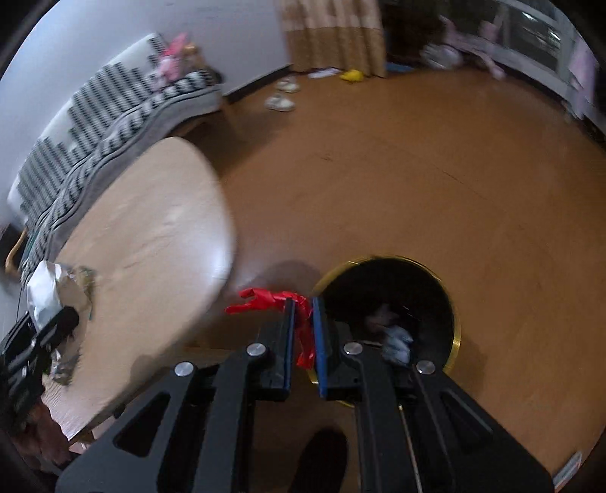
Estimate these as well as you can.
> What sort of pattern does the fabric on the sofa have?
Dark and light stripes
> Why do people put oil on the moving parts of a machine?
Oil reduces friction, so the parts move smoothly and wear out more slowly.
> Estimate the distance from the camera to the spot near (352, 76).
1274 mm from the camera.
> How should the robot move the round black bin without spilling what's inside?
Keep it upright and lift gently
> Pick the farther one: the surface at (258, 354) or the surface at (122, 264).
The surface at (122, 264) lies farther out.
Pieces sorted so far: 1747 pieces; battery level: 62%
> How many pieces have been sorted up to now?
1747 pieces have been sorted so far.
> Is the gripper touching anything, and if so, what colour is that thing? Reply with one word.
Red
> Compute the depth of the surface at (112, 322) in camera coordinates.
The depth is 205 mm.
